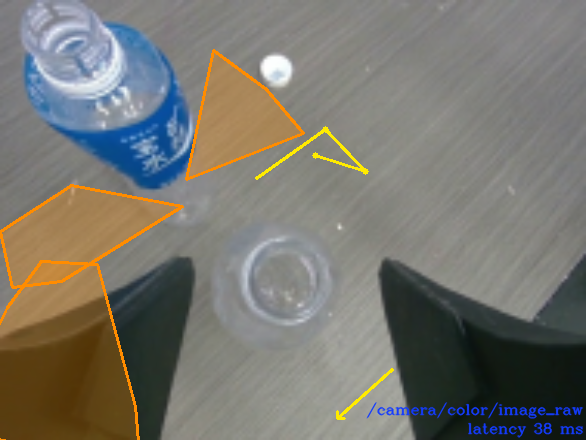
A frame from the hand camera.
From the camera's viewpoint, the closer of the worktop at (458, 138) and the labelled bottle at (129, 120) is the labelled bottle.
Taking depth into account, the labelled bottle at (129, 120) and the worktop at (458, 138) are 32.8 centimeters apart.
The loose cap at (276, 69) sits 35.5 centimeters from the camera.
